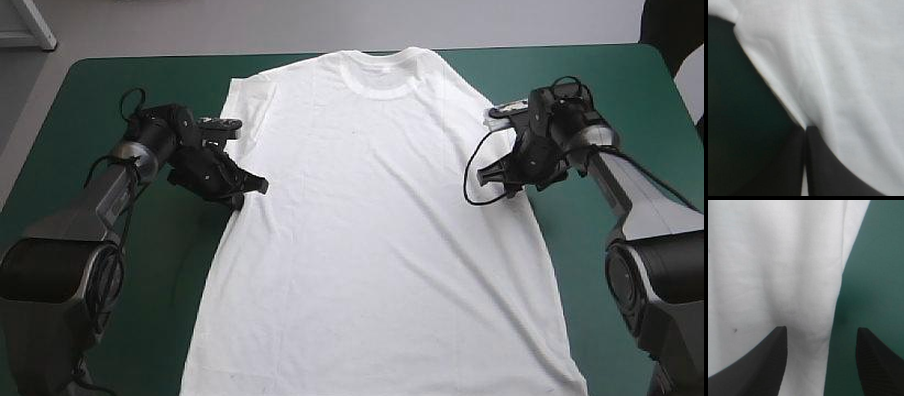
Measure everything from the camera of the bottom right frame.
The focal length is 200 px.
Q1. How far does the arm still need to advance before the fingertips are even with the shirt located at (772, 269)? Use a full sentence.
A1. The gripper's remaining advance to be level with the shirt located at (772, 269) is 0.6 in.

Q2. Tell me whether the shirt located at (772, 269) is left or right of the end effector. Use a full sentence.
A2. In the photo, the shirt located at (772, 269) is found to the left of the gripper.

